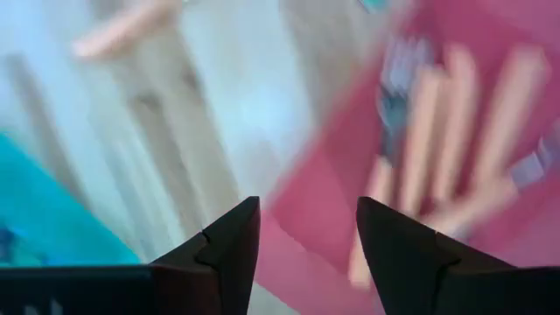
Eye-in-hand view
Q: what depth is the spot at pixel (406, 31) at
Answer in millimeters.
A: 206 mm
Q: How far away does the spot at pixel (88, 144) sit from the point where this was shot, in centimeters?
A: 29.4 cm
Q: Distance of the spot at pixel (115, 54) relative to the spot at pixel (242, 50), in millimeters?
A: 126 mm
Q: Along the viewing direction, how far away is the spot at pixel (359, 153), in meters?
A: 0.234 m
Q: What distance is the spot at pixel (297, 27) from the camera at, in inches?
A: 8.8 in
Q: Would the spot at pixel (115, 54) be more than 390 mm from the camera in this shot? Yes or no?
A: no
